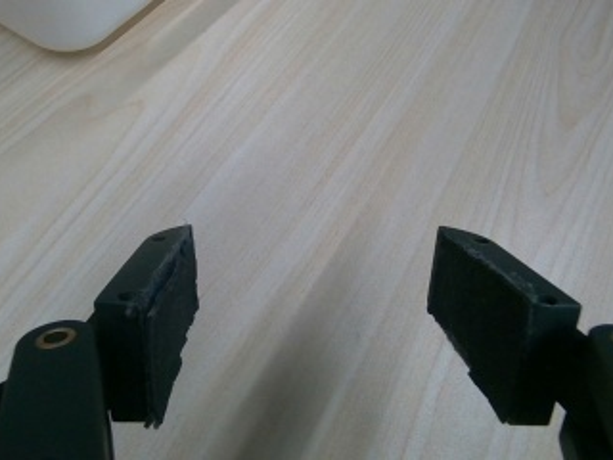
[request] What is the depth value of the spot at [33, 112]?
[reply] 6.6 in
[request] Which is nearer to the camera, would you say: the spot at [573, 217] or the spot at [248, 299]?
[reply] The spot at [248, 299]
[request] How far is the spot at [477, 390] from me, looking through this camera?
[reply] 5.5 in
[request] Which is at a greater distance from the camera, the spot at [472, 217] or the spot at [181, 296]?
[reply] The spot at [472, 217]
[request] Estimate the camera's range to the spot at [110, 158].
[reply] 6.4 in
